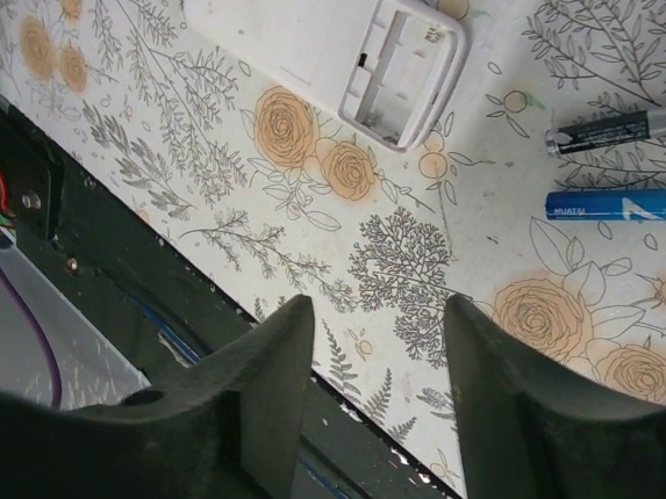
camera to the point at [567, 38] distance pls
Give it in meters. 0.162 meters
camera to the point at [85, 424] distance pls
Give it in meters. 0.044 meters
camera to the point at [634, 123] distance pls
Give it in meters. 0.150 meters
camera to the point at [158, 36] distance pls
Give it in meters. 0.278 meters
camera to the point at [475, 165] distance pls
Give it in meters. 0.194 meters
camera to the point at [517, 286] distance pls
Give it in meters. 0.198 meters
